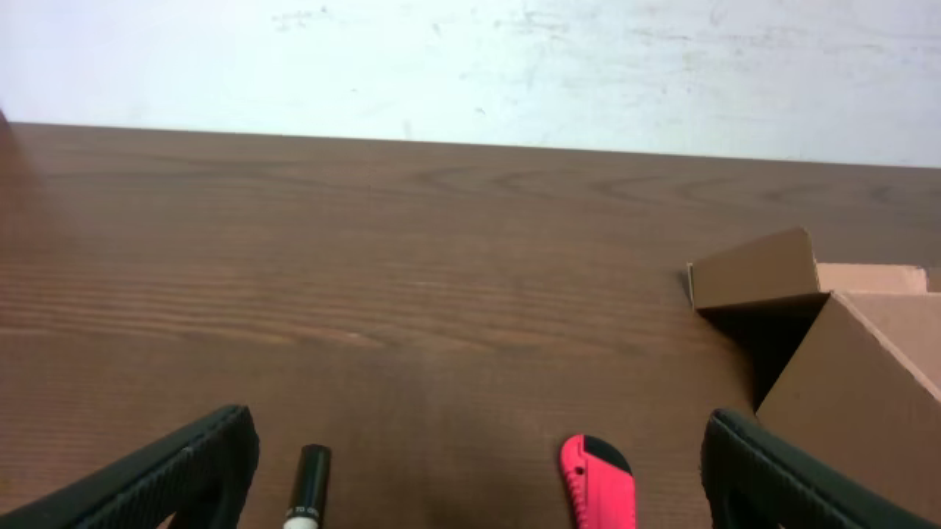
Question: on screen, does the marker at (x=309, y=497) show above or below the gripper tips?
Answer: below

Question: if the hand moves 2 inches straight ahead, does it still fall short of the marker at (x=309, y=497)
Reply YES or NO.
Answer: YES

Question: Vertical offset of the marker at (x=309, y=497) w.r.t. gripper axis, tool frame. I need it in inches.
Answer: down by 5.0 inches

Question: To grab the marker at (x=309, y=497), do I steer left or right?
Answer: left

